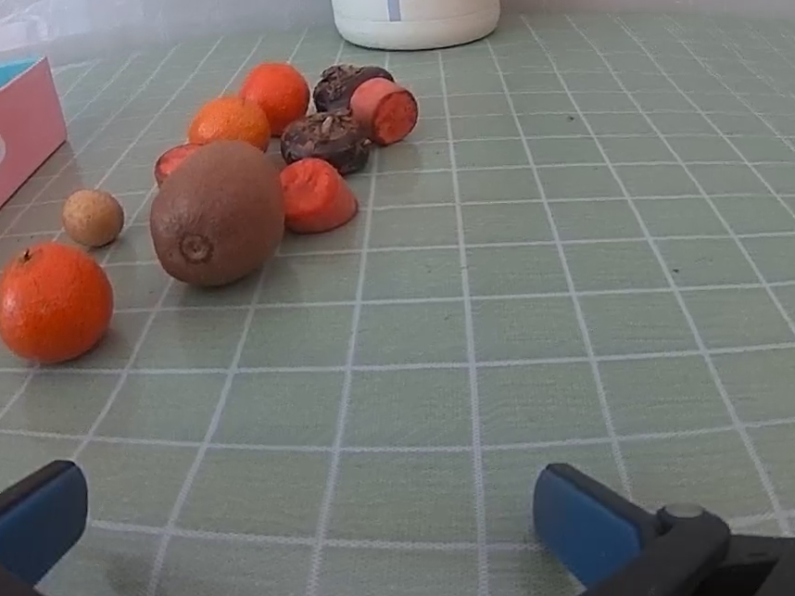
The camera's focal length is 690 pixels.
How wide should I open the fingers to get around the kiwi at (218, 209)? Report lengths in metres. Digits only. 0.047
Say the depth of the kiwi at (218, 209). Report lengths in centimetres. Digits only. 22.8
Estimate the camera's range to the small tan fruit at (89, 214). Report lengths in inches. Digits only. 11.0
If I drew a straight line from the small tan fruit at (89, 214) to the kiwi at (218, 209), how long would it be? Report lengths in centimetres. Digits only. 8.3
